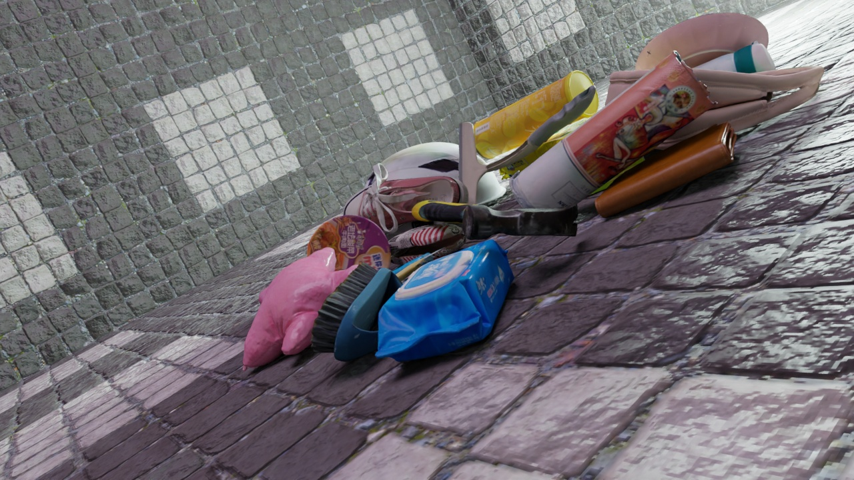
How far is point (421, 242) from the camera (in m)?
0.800
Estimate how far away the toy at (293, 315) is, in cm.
72.8
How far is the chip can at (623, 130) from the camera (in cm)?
65.3
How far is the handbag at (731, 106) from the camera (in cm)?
74.2
